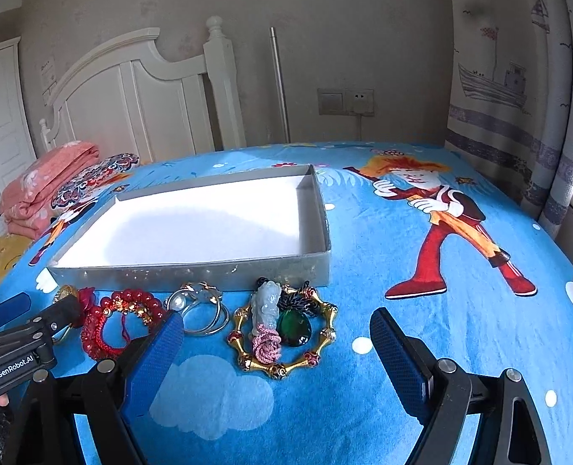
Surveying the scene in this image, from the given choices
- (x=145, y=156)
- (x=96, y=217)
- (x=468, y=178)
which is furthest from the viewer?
(x=145, y=156)

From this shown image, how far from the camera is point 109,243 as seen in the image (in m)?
0.273

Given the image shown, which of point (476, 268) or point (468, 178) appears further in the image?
point (468, 178)

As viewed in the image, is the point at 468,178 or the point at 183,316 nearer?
the point at 183,316

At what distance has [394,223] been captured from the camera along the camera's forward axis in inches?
9.81

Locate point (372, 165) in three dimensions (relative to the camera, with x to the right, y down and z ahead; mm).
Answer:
(137, -107, 389)

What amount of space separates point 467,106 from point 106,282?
670 mm

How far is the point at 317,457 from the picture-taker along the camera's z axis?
9.0 cm

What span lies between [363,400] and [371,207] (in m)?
0.211

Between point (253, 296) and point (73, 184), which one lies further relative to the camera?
point (73, 184)

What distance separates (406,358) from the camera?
0.241 feet

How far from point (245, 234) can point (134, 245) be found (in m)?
0.134

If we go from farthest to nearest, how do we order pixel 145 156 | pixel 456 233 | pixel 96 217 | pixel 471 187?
pixel 145 156
pixel 471 187
pixel 96 217
pixel 456 233

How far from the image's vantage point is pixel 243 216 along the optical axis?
11.14 inches

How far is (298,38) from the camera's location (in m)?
0.655

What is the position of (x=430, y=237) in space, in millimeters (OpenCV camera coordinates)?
(140, 4, 224)

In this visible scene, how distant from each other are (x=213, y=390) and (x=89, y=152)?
1388mm

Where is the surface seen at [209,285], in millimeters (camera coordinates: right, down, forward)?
(-59, 40, 189)

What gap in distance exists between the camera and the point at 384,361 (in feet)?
0.301

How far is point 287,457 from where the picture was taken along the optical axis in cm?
9.2

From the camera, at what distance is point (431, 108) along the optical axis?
0.660 metres

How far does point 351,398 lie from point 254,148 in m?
0.496

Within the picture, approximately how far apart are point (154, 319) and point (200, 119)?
85.9 cm
